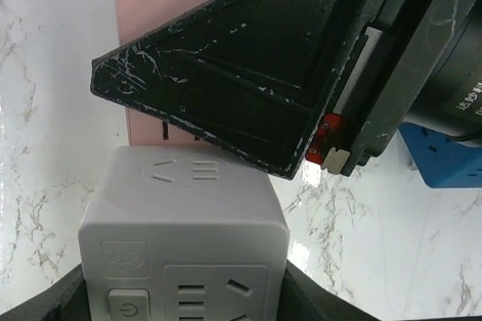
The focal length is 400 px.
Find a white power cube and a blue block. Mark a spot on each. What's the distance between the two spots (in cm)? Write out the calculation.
White power cube: pixel (184, 232), depth ≈ 10.8 cm
Blue block: pixel (448, 164), depth ≈ 26.8 cm
Difference in the image plane ≈ 17.9 cm
Depth difference = 26.8 - 10.8 = 16.0 cm
Straight-line distance = √(difference in the image plane² + depth difference²) = √(17.9² + 16.0²) = 24.0 cm
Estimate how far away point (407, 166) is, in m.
0.32
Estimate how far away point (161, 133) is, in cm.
15.7
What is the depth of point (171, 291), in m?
0.12
